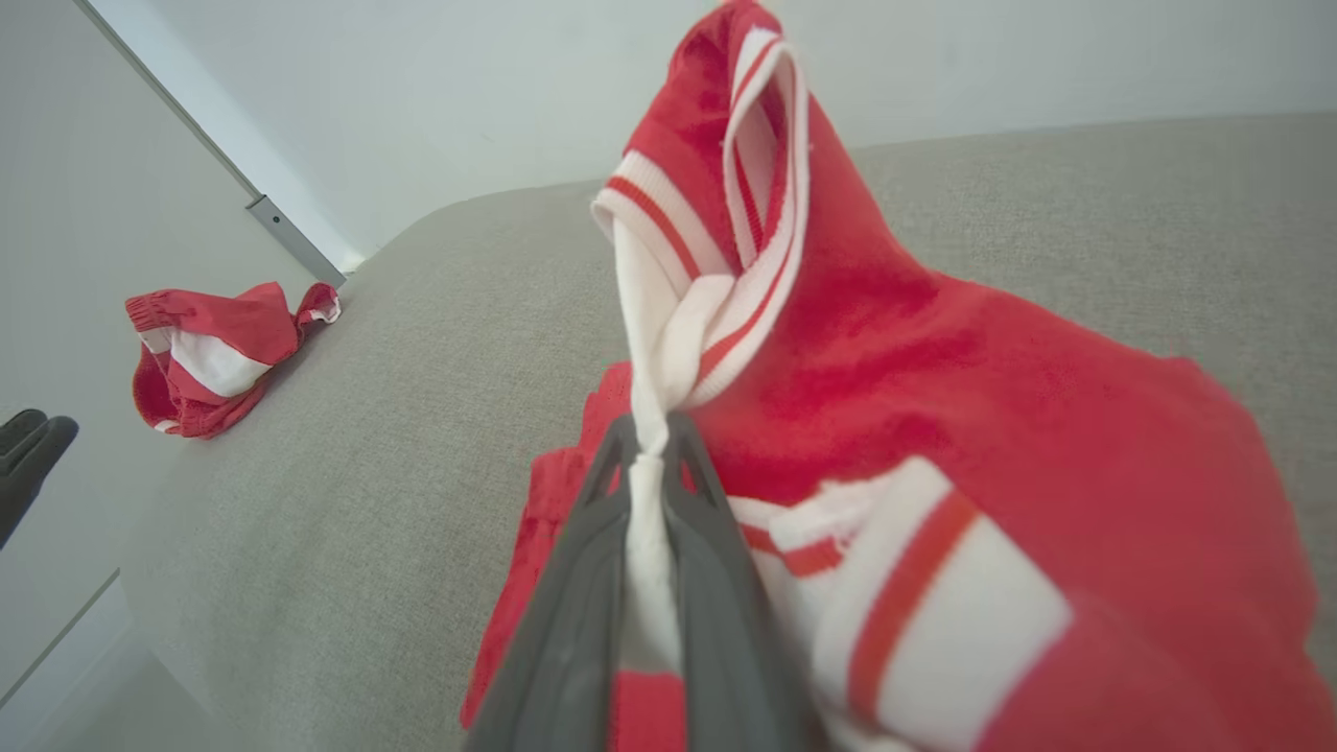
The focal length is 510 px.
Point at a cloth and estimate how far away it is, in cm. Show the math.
Position in the image: (215, 341)
Endpoints: (232, 298), (240, 419)
Apparent size = √((240 - 232)² + (419 - 298)²) = 121 px
Real size ≈ 10.1 cm
Distance from the camera = focal length · real size / apparent size = 510 · 10.1 / 121 = 42.6 cm
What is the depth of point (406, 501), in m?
0.281
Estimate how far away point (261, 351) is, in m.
0.412
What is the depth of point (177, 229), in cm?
82.8
